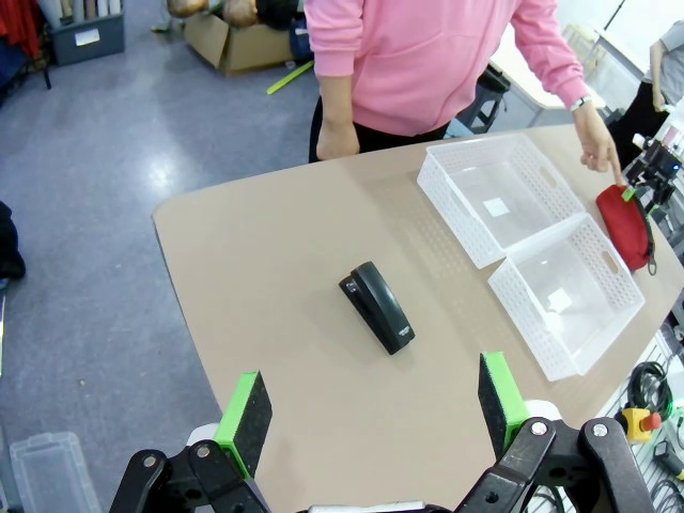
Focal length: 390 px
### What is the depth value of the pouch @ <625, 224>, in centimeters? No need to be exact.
About 73 centimeters.

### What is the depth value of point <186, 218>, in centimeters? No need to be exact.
About 51 centimeters.

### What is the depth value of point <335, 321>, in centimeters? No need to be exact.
About 49 centimeters.

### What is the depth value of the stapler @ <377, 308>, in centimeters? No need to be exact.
About 47 centimeters.

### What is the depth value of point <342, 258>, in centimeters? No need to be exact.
About 54 centimeters.

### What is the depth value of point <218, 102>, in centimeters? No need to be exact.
About 196 centimeters.

